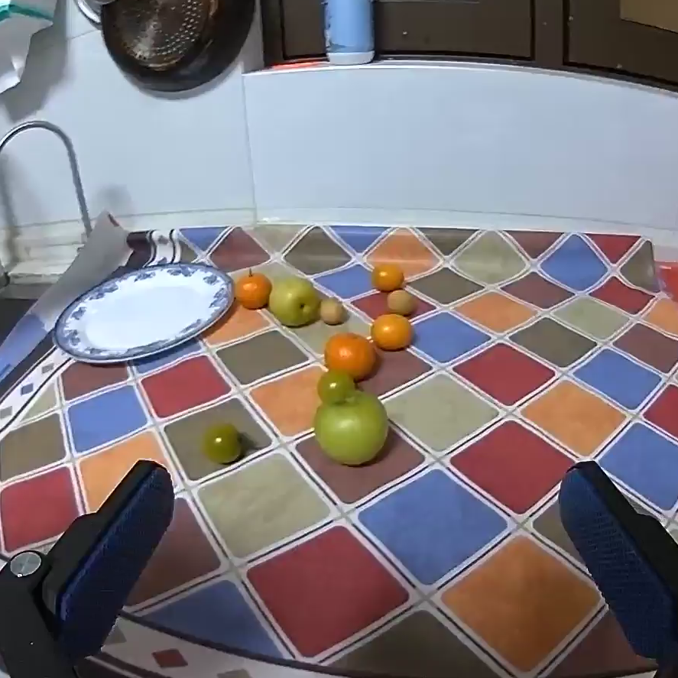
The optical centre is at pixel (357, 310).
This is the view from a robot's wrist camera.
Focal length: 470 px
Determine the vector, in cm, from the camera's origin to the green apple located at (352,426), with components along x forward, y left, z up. (29.7, 0.9, -6.7)
